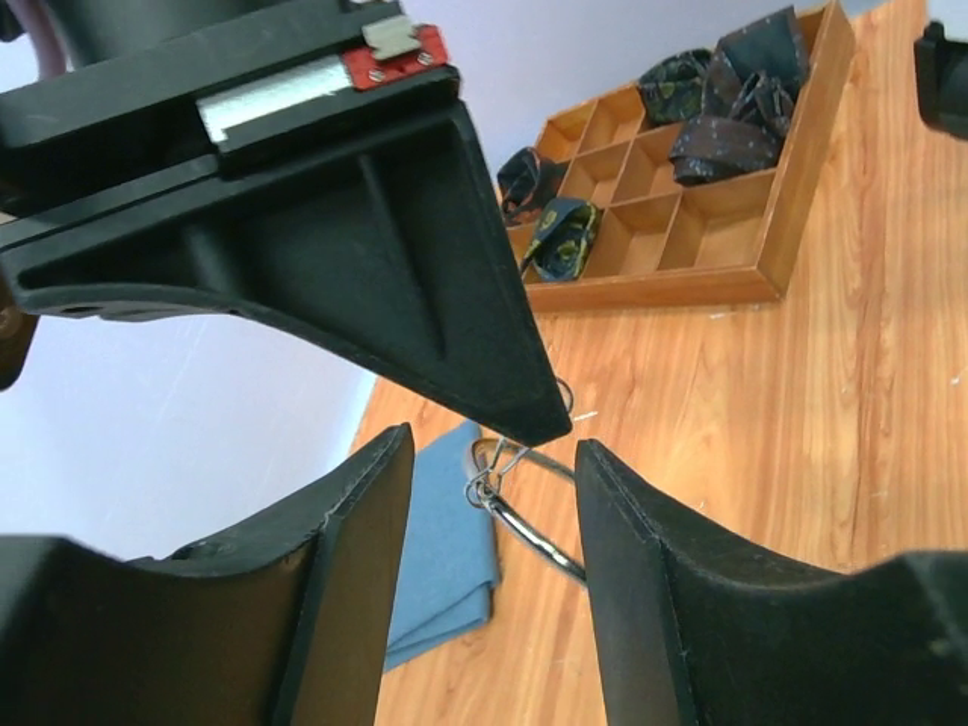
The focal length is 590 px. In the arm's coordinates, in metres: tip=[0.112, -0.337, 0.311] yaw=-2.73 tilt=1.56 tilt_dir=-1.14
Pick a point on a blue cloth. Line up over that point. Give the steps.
Blue cloth: at (448, 563)
Where the gripper would land: (490, 442)
Offset right in the image ≈ -0.329 m
Offset up in the image ≈ 0.127 m (measured in the arm's xy plane; from this camera angle, the point appears below the landing spot)
Image right, in the arm's axes = (cos(yaw), sin(yaw)) = (cos(-2.73), sin(-2.73)) = (-0.916, -0.400)
Image up, in the arm's axes = (-sin(yaw), cos(yaw)) = (0.400, -0.916)
Move = offset right × image right + offset up × image up = -0.329 × (-0.916, -0.400) + 0.127 × (0.400, -0.916) = (0.352, 0.015) m
New position = tip + move = (0.112, -0.337) + (0.352, 0.015) = (0.464, -0.322) m
Distance to move = √(0.352² + 0.015²) = 0.352 m
Lined up before the move (within 0.02 m)? 0.352 ≥ 0.02, so no
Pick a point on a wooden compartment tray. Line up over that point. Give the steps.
Wooden compartment tray: at (717, 242)
Where the gripper would land: (490, 442)
Offset right in the image ≈ -0.007 m (measured in the arm's xy plane; from this camera angle, the point appears right of the landing spot)
Offset up in the image ≈ 0.332 m
Image right, in the arm's axes = (cos(yaw), sin(yaw)) = (cos(-2.73), sin(-2.73)) = (-0.916, -0.400)
Image up, in the arm's axes = (-sin(yaw), cos(yaw)) = (0.400, -0.916)
Move = offset right × image right + offset up × image up = -0.007 × (-0.916, -0.400) + 0.332 × (0.400, -0.916) = (0.139, -0.301) m
New position = tip + move = (0.112, -0.337) + (0.139, -0.301) = (0.251, -0.638) m
Distance to move = √(0.139² + (-0.301)²) = 0.332 m
Lined up before the move (within 0.02 m)? 0.332 ≥ 0.02, so no
